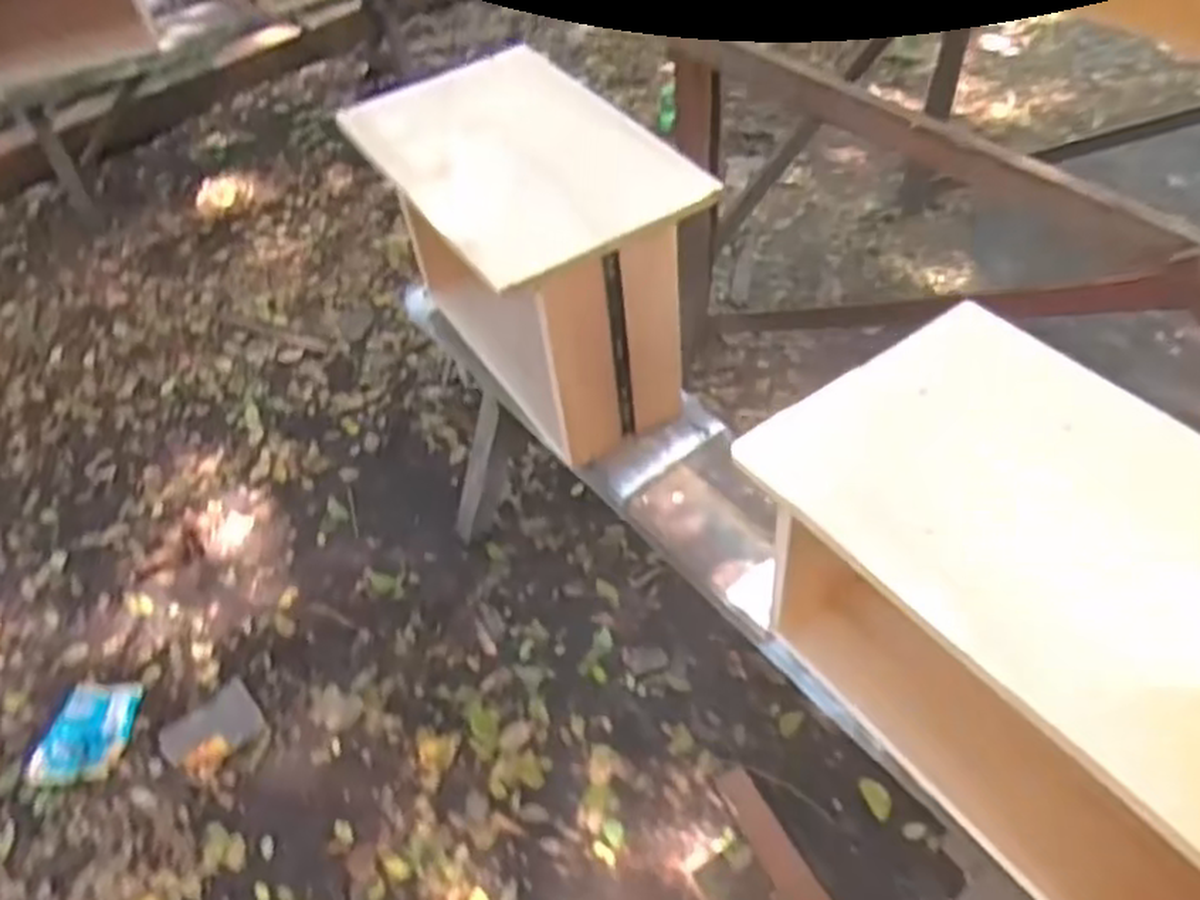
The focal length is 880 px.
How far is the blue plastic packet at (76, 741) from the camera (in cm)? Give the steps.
Edges: (25, 783), (143, 687)
Actual size ≈ 24.7 cm
Size in pixels = √((143 − 25)² + (783 − 687)²) = 152 px
Distance from the camera = focal length × actual size ÷ size in pixels = 880 × 24.7 ÷ 152 = 143.0 cm
